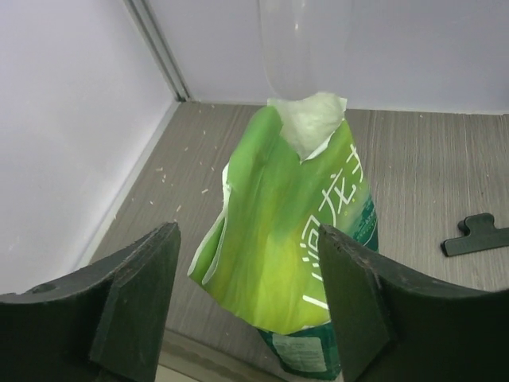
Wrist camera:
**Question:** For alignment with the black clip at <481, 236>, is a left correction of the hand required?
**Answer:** no

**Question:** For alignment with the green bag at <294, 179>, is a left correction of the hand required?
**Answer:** no

